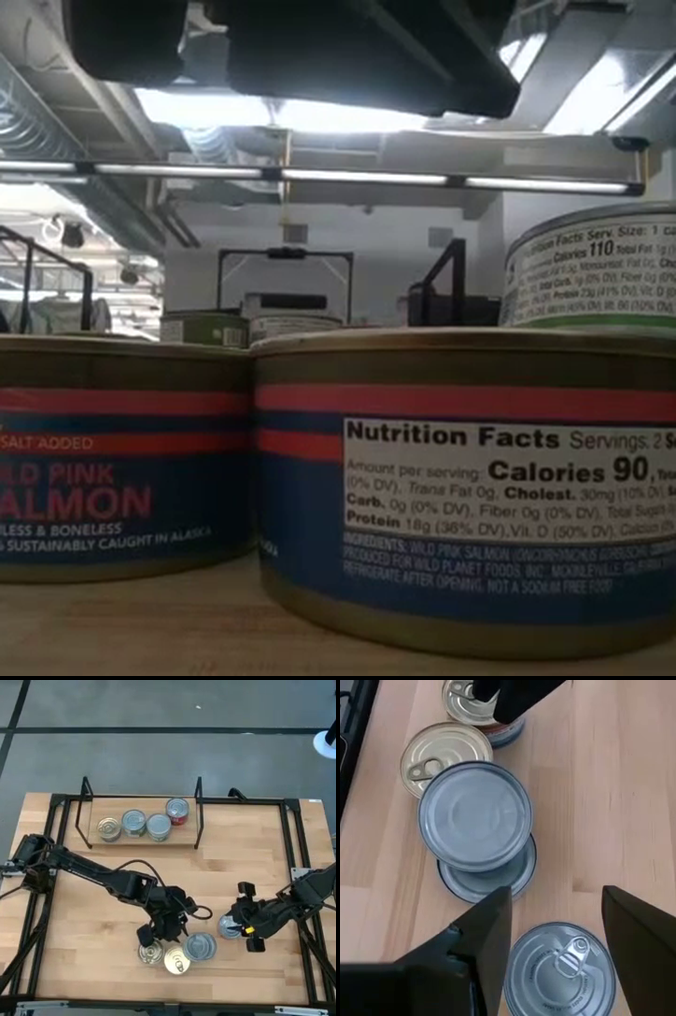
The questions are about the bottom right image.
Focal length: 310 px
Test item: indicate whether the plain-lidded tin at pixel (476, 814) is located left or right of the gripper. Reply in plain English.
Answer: To grasp the plain-lidded tin at pixel (476, 814), the jaws have to slide left.
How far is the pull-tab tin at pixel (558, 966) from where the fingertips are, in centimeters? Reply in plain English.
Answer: The pull-tab tin at pixel (558, 966) is located 14.7 centimeters from the end effector's fingertips.
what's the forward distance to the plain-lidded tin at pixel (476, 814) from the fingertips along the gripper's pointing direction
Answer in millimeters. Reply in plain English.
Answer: Depth-wise, along the approach, the plain-lidded tin at pixel (476, 814) lies in front of the fingers by 128 millimeters.
